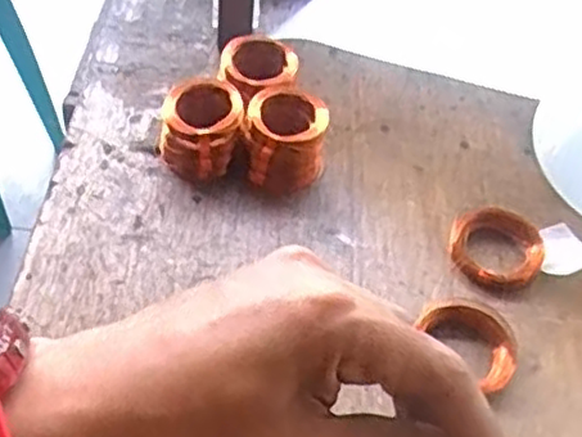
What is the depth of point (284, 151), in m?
0.466
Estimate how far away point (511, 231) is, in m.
0.427
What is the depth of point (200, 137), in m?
0.464
